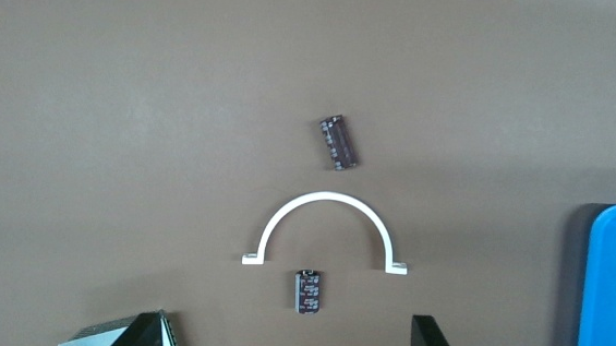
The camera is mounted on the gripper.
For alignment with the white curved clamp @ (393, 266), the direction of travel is right.
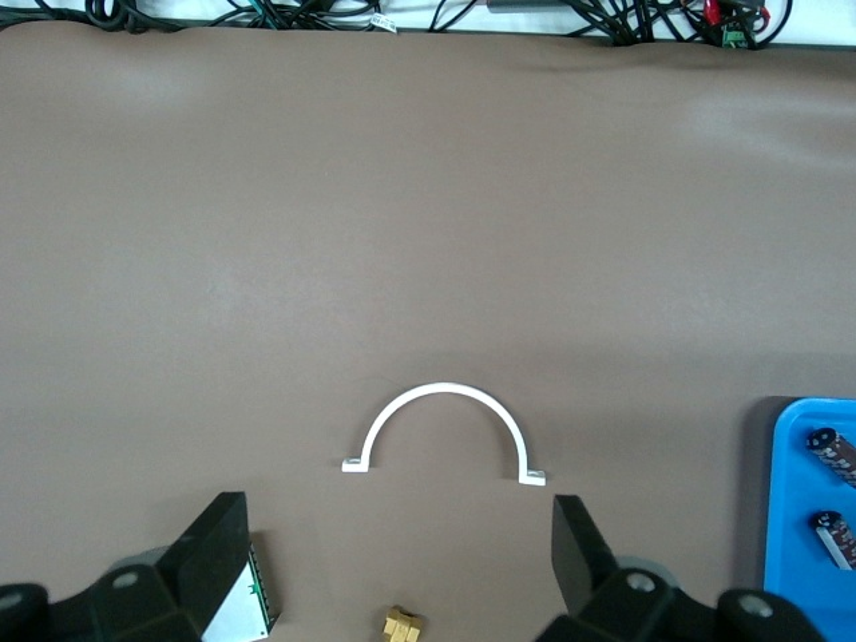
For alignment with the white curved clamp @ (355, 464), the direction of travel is left.
